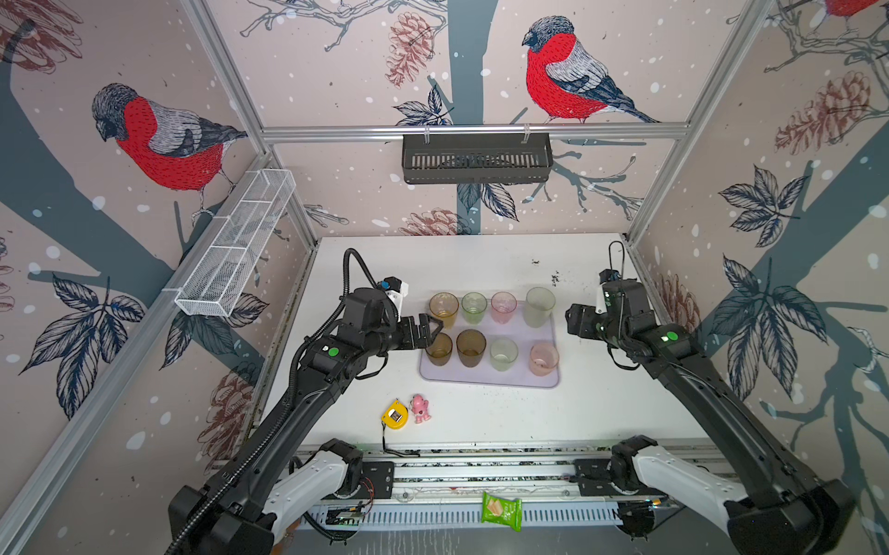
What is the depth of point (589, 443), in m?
0.810
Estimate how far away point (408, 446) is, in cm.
81.6
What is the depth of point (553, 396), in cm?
87.0
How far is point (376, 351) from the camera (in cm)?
61.1
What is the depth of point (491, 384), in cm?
88.7
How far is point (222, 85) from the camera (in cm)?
82.1
